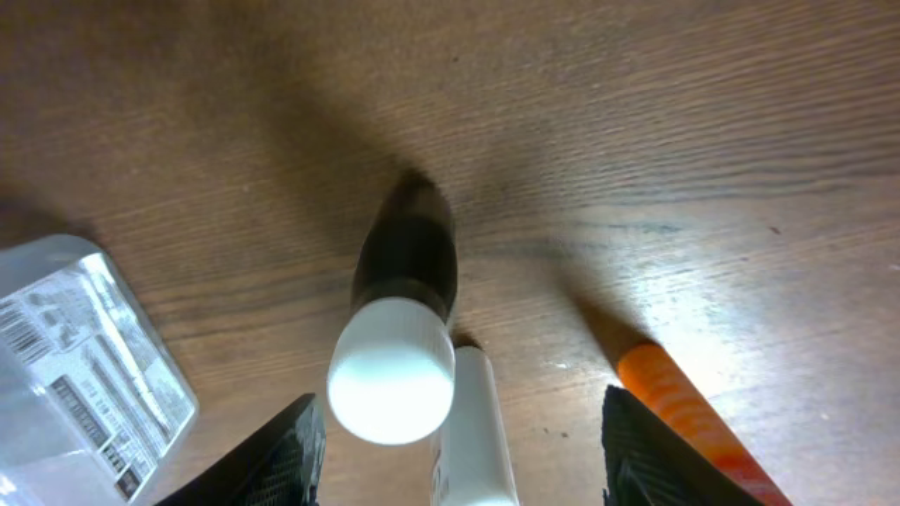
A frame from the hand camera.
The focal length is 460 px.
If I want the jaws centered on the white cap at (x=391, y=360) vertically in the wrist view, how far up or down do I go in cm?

Go 0.6 centimetres up.

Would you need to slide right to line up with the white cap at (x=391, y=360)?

nope

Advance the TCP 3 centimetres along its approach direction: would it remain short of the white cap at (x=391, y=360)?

nope

